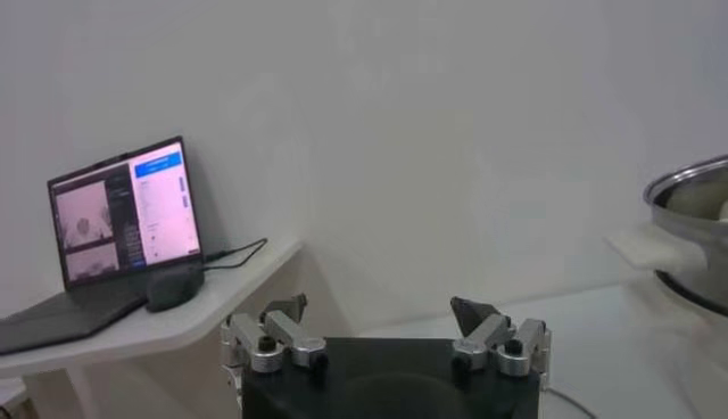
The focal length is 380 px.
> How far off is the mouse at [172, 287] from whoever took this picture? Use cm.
49.8 cm.
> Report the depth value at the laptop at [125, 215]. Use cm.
75.0 cm.
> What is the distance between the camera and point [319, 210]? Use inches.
27.5 in.
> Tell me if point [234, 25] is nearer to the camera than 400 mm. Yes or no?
No.
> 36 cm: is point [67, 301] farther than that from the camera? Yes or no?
Yes.
